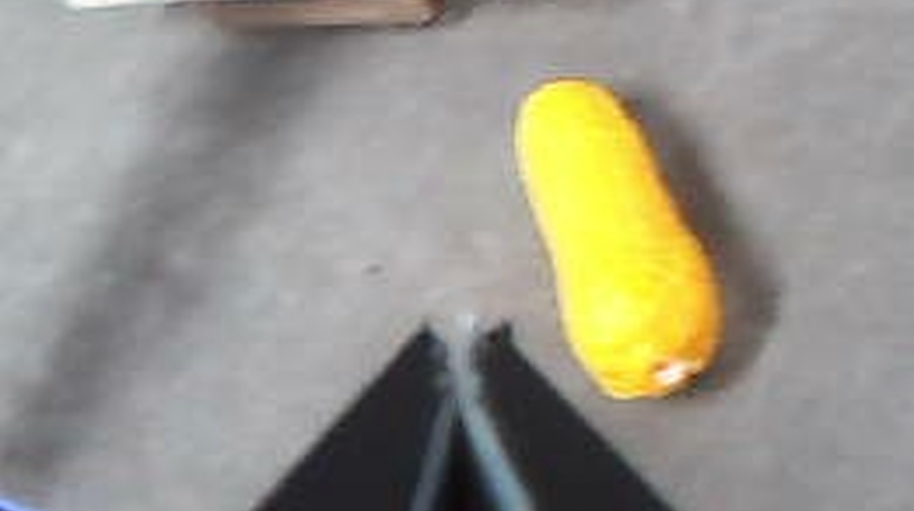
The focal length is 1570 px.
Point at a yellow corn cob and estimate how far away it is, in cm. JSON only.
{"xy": [635, 281], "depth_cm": 46.2}
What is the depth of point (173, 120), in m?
0.728
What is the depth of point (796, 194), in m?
0.499
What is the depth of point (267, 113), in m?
0.690
